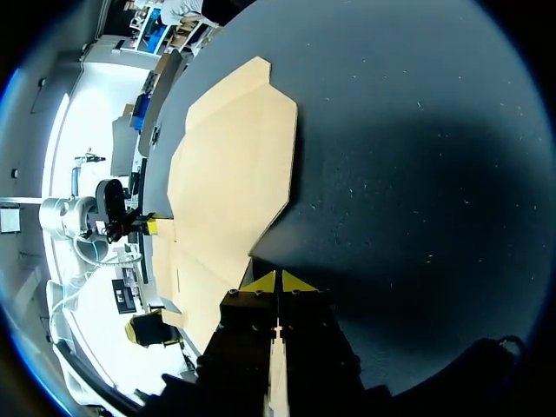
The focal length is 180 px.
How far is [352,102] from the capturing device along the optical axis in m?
0.082

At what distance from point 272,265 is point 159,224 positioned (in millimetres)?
247

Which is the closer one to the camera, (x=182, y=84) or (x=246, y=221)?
(x=246, y=221)

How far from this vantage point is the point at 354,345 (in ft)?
0.247

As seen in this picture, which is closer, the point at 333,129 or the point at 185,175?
the point at 333,129

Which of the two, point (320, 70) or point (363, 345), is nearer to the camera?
point (363, 345)

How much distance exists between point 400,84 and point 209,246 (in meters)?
0.203

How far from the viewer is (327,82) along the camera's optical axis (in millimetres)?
91

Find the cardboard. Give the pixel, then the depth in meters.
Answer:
[235, 174], 0.146 meters

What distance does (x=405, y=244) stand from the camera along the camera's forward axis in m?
0.066

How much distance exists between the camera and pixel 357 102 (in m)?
0.080

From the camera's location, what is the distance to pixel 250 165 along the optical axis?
0.133 m

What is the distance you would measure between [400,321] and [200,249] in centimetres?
19.9

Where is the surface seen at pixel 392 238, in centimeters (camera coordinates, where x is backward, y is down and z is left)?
(-7.0, 1.3, -5.0)

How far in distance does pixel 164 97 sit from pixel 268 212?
6.895 feet

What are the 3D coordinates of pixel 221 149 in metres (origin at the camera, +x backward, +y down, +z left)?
(-0.166, -0.057, 0.058)

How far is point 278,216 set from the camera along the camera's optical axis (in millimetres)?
116

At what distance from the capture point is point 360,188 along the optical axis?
0.081 m
